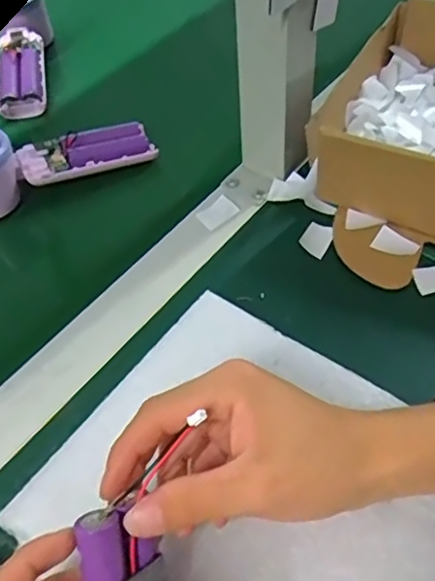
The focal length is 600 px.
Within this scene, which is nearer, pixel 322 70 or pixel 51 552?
pixel 51 552

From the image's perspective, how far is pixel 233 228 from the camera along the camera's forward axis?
1.477 feet

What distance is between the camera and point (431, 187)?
1.266 ft

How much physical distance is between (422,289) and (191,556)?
0.729 ft

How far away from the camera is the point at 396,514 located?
304 millimetres

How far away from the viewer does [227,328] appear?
0.378 meters

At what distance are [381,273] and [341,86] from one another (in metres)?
0.147

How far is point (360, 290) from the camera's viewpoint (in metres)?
0.401

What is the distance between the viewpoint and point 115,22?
750 millimetres

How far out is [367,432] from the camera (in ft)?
0.890

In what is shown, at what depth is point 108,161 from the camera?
47.9cm

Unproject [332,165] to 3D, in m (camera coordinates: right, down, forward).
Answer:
(0.080, -0.087, 0.411)

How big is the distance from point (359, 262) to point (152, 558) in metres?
0.233

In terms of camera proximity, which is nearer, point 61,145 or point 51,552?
point 51,552

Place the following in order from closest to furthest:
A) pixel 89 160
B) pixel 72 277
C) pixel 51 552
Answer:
1. pixel 51 552
2. pixel 89 160
3. pixel 72 277

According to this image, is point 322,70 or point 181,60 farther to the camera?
point 322,70

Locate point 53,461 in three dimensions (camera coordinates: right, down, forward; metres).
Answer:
(-0.089, 0.093, 0.340)

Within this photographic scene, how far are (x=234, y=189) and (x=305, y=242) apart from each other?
7.8 centimetres

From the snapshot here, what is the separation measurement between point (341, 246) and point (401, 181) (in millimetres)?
61

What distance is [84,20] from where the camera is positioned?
0.746 meters

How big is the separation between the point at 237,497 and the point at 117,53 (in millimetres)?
660

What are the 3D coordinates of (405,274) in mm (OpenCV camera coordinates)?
(128, -11, 403)

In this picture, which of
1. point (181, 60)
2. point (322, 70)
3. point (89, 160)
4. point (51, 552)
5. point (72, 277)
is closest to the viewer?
point (51, 552)
